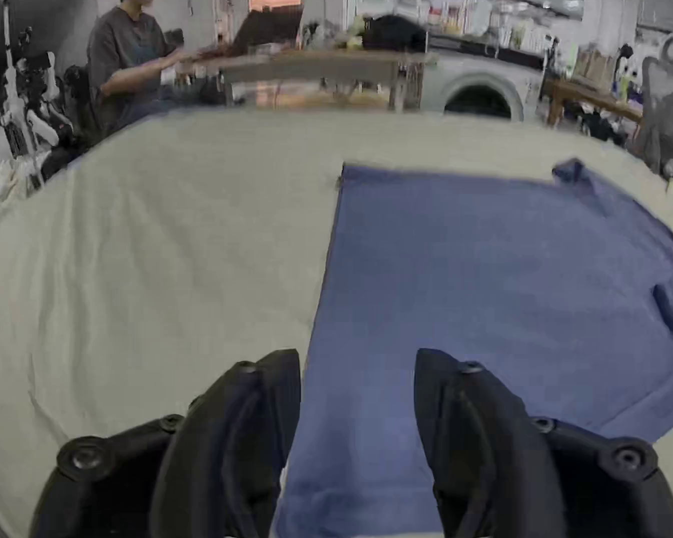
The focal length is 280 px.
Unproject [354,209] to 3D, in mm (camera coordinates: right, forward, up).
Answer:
(23, 365, 78)

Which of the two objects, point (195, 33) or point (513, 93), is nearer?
point (513, 93)

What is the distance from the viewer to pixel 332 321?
0.820 ft

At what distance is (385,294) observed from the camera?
27.1cm

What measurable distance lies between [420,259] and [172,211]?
1.118 feet

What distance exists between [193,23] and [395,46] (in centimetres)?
543.1

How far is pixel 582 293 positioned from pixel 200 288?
1.385ft

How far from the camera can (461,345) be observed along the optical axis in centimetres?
22.8

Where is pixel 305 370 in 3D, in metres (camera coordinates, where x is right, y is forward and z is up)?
(-0.025, 0.218, -0.081)

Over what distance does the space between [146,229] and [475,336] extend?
411 millimetres

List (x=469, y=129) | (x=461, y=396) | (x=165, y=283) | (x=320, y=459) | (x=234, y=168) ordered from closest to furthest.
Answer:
(x=461, y=396), (x=320, y=459), (x=165, y=283), (x=234, y=168), (x=469, y=129)

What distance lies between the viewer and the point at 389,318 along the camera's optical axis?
251mm

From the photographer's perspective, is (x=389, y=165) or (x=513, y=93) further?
(x=513, y=93)

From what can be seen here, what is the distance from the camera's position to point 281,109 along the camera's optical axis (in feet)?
2.538

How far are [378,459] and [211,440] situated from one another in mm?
154

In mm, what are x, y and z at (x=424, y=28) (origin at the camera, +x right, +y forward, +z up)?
(348, 822, 956)

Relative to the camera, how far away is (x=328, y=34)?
0.925m

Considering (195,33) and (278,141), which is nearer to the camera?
(278,141)

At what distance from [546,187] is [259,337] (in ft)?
1.736

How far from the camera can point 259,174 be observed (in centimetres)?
44.0

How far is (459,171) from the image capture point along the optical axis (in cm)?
45.4

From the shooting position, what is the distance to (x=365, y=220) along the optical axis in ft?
1.148

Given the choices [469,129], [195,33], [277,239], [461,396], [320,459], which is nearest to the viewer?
[461,396]
